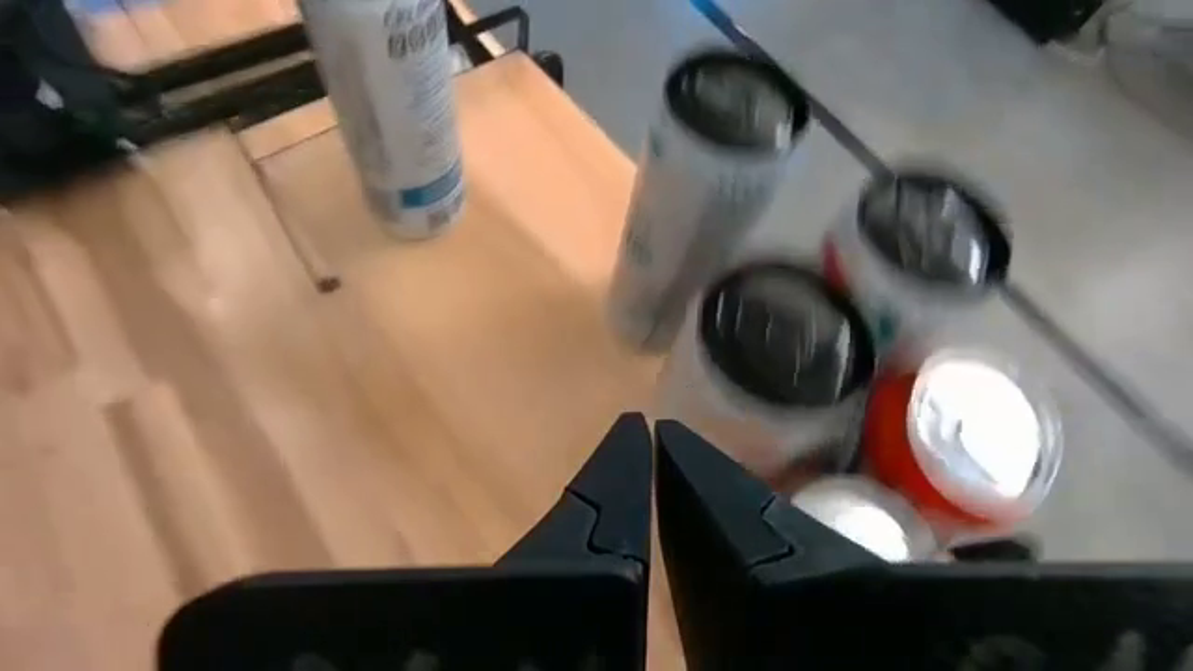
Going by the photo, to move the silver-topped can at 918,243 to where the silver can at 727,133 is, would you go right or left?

left

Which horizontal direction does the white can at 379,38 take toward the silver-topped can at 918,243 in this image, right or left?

right

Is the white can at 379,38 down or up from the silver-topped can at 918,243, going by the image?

up

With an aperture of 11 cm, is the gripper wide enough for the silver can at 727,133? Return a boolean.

true

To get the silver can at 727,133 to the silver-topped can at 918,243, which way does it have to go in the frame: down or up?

down

